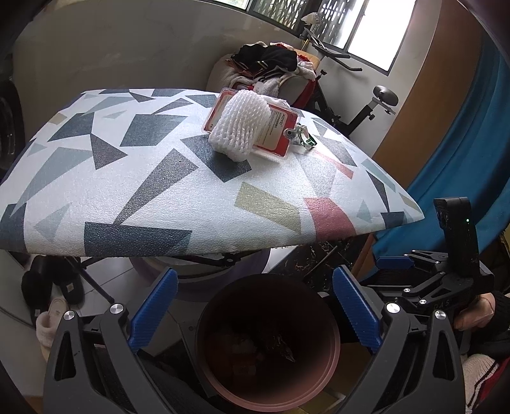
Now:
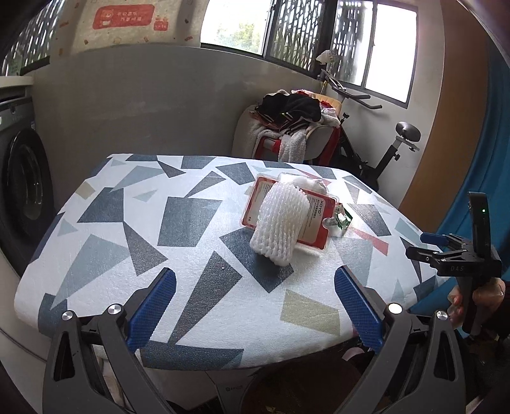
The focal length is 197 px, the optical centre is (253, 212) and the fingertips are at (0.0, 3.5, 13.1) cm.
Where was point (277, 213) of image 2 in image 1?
[237, 112]
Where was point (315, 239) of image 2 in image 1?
[275, 146]
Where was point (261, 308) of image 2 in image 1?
[214, 193]
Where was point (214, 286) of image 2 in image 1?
[169, 174]
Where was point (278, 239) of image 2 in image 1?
[236, 132]
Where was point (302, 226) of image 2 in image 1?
[261, 130]
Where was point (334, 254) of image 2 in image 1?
[295, 164]
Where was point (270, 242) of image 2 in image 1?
[228, 134]
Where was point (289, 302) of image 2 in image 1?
[245, 192]
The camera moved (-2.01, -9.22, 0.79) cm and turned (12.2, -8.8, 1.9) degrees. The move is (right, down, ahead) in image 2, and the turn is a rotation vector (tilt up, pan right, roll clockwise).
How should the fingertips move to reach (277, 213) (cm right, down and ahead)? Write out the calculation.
Same point in image 1: (237, 112)
Lens distortion: too large to triangulate
Estimated depth ≈ 28.6 cm
Right of the camera ≈ 3.5 cm
Down from the camera ≈ 0.3 cm
Offset = (right, down, depth) - fingertips = (3.5, 0.3, 28.6) - (0.0, 3.5, 13.1) = (3.5, -3.2, 15.5) cm
If I closed now, would that point be between the fingertips? no
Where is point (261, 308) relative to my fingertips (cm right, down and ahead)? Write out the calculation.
Same point in image 1: (214, 193)
Lens distortion: too large to triangulate
Estimated depth ≈ 22.7 cm
Right of the camera ≈ 1.0 cm
Down from the camera ≈ 12.1 cm
Offset = (right, down, depth) - fingertips = (1.0, 12.1, 22.7) - (0.0, 3.5, 13.1) = (1.0, 8.6, 9.6) cm
If I closed now, would that point be between the fingertips? no
